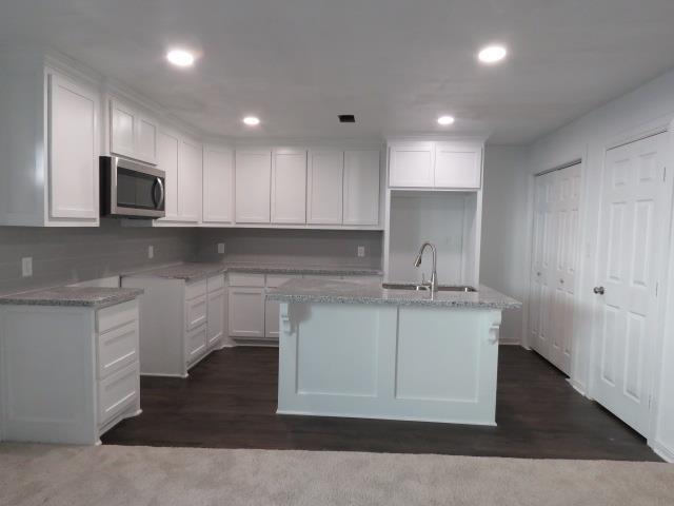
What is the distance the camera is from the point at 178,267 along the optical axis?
15.3 ft

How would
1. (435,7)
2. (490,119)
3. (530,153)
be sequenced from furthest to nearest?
(530,153) → (490,119) → (435,7)

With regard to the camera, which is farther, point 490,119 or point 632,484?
point 490,119

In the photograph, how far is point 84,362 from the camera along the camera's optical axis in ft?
8.46

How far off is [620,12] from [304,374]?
2710 mm

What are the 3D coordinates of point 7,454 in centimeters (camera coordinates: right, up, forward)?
(-186, -114, 248)

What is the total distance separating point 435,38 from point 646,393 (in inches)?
100

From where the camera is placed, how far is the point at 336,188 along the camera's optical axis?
16.1ft

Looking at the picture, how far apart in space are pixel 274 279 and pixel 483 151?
2.59m

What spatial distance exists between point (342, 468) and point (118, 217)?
240 cm

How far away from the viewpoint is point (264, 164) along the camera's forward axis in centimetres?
498

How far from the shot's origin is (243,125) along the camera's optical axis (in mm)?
4312

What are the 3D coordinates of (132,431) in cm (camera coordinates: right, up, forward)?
(-132, -115, 283)

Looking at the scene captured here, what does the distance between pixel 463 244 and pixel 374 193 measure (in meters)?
1.19

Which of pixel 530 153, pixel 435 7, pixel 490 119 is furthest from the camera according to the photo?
pixel 530 153

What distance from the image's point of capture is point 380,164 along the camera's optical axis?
487 centimetres

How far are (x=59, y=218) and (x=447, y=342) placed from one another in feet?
8.44

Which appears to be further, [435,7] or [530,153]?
[530,153]

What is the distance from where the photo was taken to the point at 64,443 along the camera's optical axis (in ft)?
8.59

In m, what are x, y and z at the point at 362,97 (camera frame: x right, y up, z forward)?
(0.19, 1.16, 3.29)

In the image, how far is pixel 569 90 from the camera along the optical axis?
3.05m

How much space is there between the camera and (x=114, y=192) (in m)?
3.01

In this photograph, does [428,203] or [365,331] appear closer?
[365,331]
